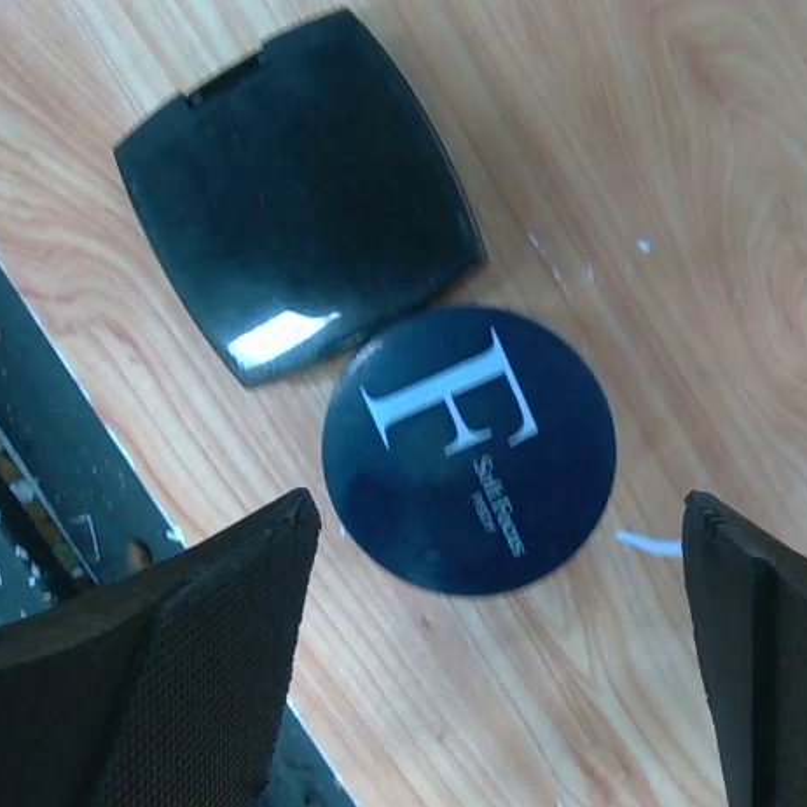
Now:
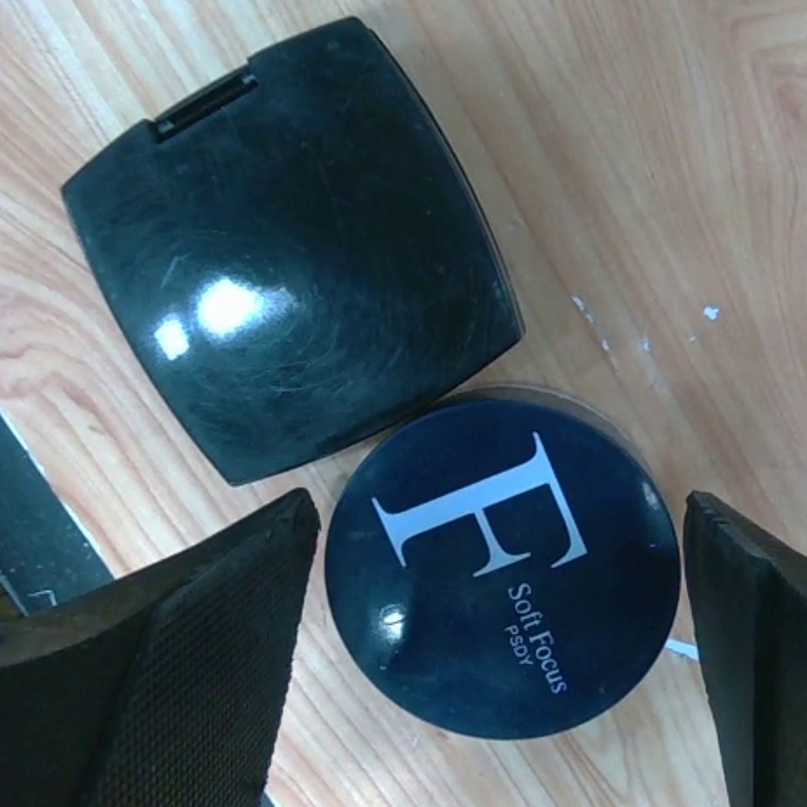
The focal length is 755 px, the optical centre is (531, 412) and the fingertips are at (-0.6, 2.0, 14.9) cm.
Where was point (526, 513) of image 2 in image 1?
[486, 397]
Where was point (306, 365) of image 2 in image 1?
[307, 288]
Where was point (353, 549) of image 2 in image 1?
[345, 432]
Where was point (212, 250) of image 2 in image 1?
[232, 196]
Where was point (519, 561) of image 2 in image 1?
[481, 437]
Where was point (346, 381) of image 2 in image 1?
[339, 299]
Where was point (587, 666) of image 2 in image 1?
[541, 532]
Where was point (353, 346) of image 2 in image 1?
[345, 271]
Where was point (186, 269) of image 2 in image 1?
[212, 212]
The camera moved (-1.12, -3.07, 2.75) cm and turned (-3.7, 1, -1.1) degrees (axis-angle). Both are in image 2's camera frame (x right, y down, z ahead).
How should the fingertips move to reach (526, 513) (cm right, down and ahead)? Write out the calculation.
In image 1: (486, 397)
Lens distortion: small
Corrected for the turn = (486, 397) rotated by (3.7, -1, 1.1) degrees = (473, 347)
Disparity in y = 347 - 513 = -166 px
Pixels from centre = 347 - 412 = -65 px
Depth = (focal length × move down - pixels from centre × move ahead) / disparity = (755 × (-3.07) - (-65) × 2.75) / (-166) = (-2317.85 - (-178.75)) / (-166) = -2139.1 / (-166) = 12.9 cm
Right of the camera = (x - centre x) × depth / focal length = (526 - 531) × 12.9 / 755 = -0.1 cm
Down from the camera = (y - centre y) × depth / focal length = (513 - 412) × 12.9 / 755 = 1.7 cm
From the fingertips = (right, down, depth) - fingertips = (-0.1, 1.7, 12.9) - (-0.6, 2.0, 14.9) = (0.5, -0.3, -2.0) cm
Would the fingertips close on that exact spot? maybe
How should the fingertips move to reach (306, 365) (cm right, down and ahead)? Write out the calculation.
In image 1: (307, 288)
Lens distortion: small
Corrected for the turn = (307, 288) rotated by (3.7, -1, 1.1) degrees = (292, 232)
Disparity in y = 232 - 365 = -133 px
Pixels from centre = 232 - 412 = -180 px
Depth = (focal length × move down - pixels from centre × move ahead) / disparity = (755 × (-3.07) - (-180) × 2.75) / (-133) = (-2317.85 - (-495)) / (-133) = -1822.85 / (-133) = 13.7 cm
Right of the camera = (x - centre x) × depth / focal length = (306 - 531) × 13.7 / 755 = -4.1 cm
Down from the camera = (y - centre y) × depth / focal length = (365 - 412) × 13.7 / 755 = -0.9 cm
From the fingertips = (right, down, depth) - fingertips = (-4.1, -0.9, 13.7) - (-0.6, 2.0, 14.9) = (-3.5, -2.9, -1.2) cm
Would the fingertips close on that exact spot? no
